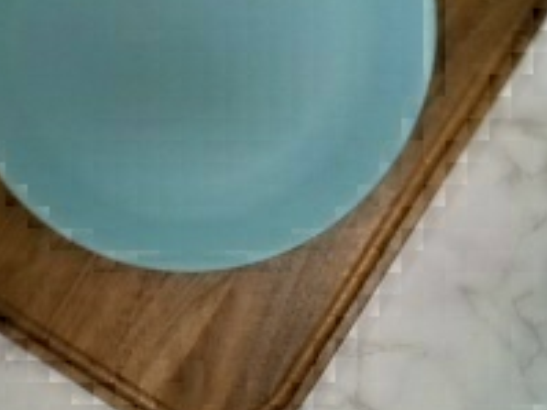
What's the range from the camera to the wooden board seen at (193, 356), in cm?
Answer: 46.8 centimeters
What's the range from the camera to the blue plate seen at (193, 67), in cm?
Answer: 45.6 centimeters
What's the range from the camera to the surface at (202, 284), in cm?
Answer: 46.7 centimeters
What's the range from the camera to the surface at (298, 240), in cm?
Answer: 44.5 centimeters
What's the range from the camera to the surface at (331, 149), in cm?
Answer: 45.5 centimeters
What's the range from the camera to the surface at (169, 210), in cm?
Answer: 45.2 centimeters
